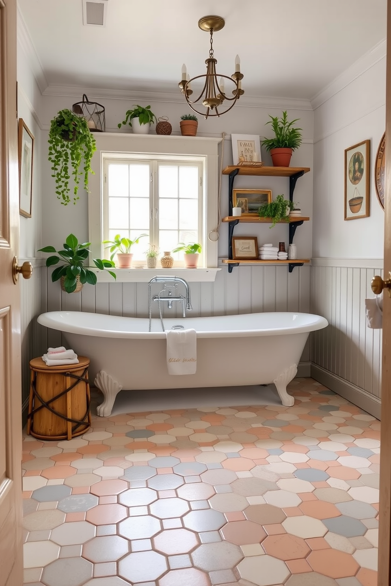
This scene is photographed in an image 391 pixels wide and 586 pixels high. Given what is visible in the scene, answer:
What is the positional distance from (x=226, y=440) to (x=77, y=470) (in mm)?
923

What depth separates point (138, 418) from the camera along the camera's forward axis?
329 centimetres

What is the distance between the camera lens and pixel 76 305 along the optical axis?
4.08 metres

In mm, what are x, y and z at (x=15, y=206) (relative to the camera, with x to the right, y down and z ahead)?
(-543, -262, 1398)

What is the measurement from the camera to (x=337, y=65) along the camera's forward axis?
3568 mm

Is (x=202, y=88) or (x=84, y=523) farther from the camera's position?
(x=202, y=88)

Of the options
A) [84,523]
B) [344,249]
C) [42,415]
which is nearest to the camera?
[84,523]

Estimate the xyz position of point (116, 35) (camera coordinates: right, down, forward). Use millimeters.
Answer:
(-532, -1735, 3123)

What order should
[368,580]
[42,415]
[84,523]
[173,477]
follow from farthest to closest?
[42,415] > [173,477] > [84,523] > [368,580]

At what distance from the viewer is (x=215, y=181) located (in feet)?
13.9

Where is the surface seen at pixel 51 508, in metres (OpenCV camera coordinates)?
(-0.66, 0.98, 2.11)

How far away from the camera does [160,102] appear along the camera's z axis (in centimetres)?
414

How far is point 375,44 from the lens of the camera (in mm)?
3223

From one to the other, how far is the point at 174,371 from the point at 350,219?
73.2 inches

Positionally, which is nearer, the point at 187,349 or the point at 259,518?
the point at 259,518

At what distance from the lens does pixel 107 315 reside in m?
4.02

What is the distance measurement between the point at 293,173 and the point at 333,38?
129 cm

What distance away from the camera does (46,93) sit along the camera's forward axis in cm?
395

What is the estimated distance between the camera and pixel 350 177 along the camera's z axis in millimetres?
3709

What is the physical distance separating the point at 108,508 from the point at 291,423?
1.53 metres

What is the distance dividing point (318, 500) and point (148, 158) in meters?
3.14

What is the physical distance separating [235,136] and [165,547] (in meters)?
3.44
